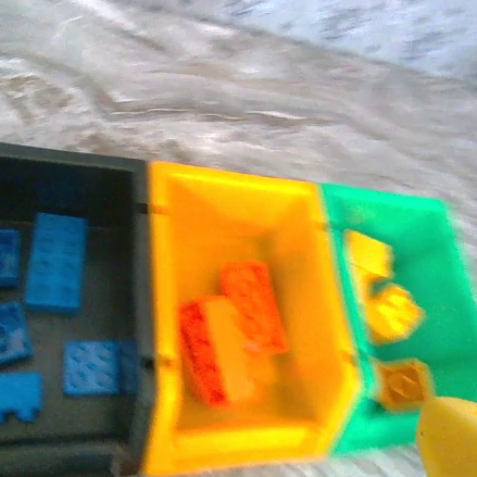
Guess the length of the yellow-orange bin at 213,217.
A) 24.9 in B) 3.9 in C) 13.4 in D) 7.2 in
D) 7.2 in
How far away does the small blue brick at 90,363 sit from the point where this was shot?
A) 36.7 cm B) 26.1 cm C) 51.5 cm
B) 26.1 cm
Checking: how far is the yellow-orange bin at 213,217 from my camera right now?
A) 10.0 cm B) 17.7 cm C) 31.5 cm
C) 31.5 cm
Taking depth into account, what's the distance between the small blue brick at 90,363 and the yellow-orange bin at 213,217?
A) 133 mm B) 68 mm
A) 133 mm
